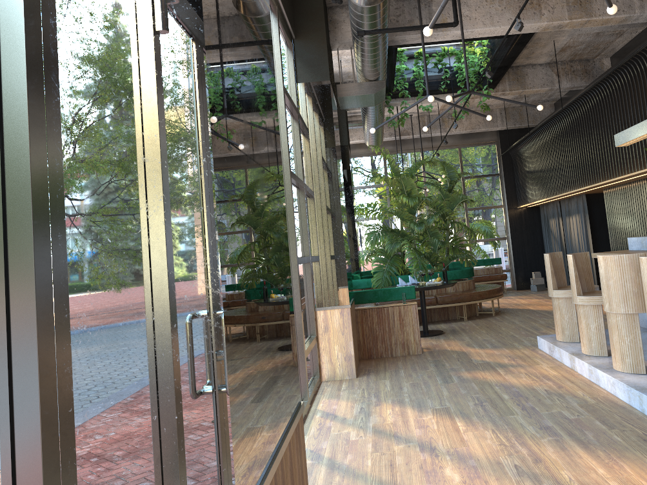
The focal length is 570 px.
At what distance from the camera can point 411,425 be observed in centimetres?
440

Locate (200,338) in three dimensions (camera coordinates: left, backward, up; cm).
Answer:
(27, -134, -21)

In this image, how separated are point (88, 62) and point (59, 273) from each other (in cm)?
49

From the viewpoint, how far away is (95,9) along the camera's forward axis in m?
1.37

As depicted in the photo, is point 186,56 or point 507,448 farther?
point 507,448

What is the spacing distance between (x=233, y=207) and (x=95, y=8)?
1.87ft

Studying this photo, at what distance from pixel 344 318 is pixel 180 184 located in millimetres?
5038

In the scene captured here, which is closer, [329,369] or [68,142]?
[68,142]

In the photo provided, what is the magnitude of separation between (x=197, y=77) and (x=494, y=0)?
6.59 m

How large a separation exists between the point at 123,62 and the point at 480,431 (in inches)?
142

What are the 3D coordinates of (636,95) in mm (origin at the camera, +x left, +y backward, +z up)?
(-4166, -7176, 1947)

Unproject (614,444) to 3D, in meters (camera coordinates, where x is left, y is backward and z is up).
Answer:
(-1.82, -3.53, -1.26)

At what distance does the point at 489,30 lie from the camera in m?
6.93

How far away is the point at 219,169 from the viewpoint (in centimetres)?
139

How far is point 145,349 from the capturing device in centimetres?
135

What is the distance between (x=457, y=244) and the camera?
11.0 m

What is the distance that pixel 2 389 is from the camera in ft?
4.20

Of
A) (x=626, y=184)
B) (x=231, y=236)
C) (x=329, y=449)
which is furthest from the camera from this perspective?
(x=626, y=184)

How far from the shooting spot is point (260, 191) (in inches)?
73.3

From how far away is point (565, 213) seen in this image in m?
11.9

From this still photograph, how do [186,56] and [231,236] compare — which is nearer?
[186,56]

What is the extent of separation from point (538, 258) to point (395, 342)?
802 cm

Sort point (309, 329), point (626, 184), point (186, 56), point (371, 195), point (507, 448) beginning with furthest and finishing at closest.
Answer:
point (371, 195) > point (626, 184) > point (309, 329) > point (507, 448) > point (186, 56)
